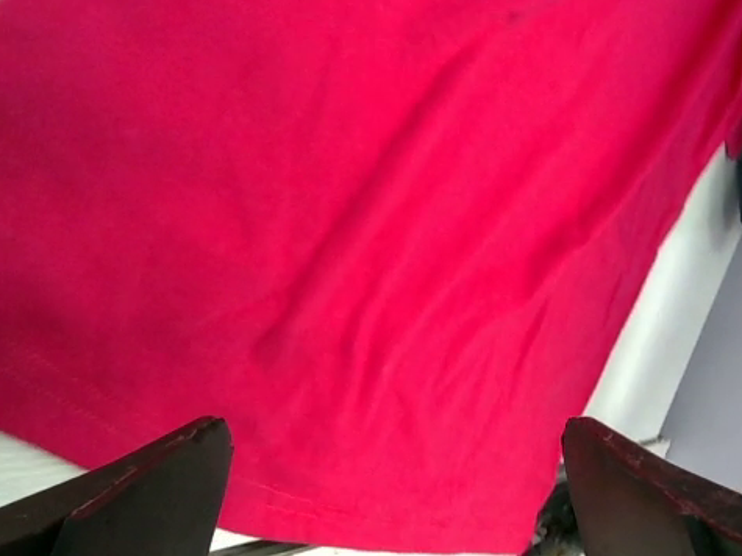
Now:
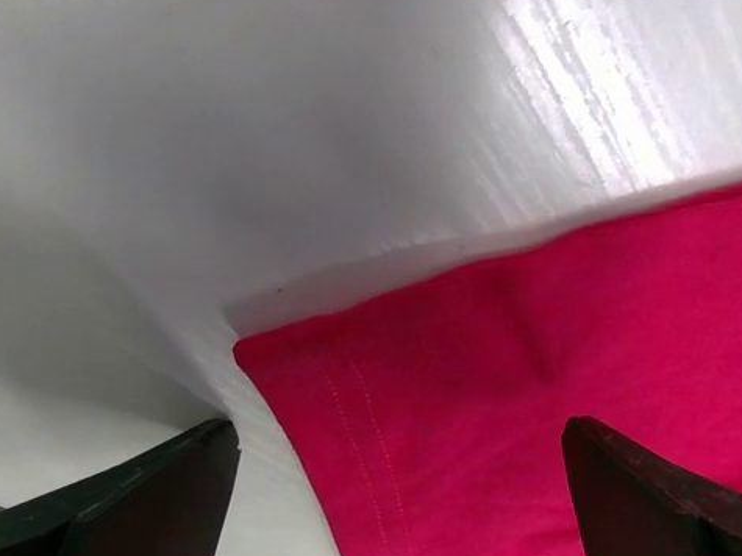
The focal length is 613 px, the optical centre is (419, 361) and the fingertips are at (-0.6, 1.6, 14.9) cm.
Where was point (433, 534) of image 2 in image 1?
[164, 404]
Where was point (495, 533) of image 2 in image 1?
[216, 363]
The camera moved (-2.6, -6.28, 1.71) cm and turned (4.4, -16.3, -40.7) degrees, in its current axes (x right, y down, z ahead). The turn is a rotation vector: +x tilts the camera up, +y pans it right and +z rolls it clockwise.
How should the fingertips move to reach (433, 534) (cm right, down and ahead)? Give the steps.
In image 1: (164, 404)
Lens distortion: small
With the camera's turn undone = (164, 404) rotated by (-4.4, 16.3, 40.7) degrees = (354, 336)
Shift in y = 336 - 534 = -198 px
Pixels from centre = 336 - 361 = -25 px
Depth = (focal length * move down - pixels from centre * move ahead) / shift = (613 * (-6.28) - (-25) * 1.71) / (-198) = (-3849.64 - (-42.75)) / (-198) = -3806.89 / (-198) = 19.2 cm
Right of the camera = (x - centre x) * depth / focal length = (433 - 419) * 19.2 / 613 = 0.4 cm
Down from the camera = (y - centre y) * depth / focal length = (534 - 361) * 19.2 / 613 = 5.4 cm
From the fingertips = (right, down, depth) - fingertips = (0.4, 5.4, 19.2) - (-0.6, 1.6, 14.9) = (1.0, 3.8, 4.3) cm
Between the fingers? no
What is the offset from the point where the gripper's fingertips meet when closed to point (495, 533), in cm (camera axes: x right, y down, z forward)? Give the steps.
In image 1: (216, 363)
Lens distortion: small
With the camera's turn undone = (216, 363) rotated by (-4.4, 16.3, 40.7) degrees = (413, 337)
Shift in y = 337 - 533 = -196 px
Pixels from centre = 337 - 361 = -24 px
Depth = (focal length * move down - pixels from centre * move ahead) / shift = (613 * (-6.28) - (-24) * 1.71) / (-196) = (-3849.64 - (-41.04)) / (-196) = -3808.6 / (-196) = 19.4 cm
Right of the camera = (x - centre x) * depth / focal length = (495 - 419) * 19.4 / 613 = 2.4 cm
Down from the camera = (y - centre y) * depth / focal length = (533 - 361) * 19.4 / 613 = 5.4 cm
From the fingertips = (right, down, depth) - fingertips = (2.4, 5.4, 19.4) - (-0.6, 1.6, 14.9) = (3.0, 3.8, 4.5) cm
Between the fingers? no
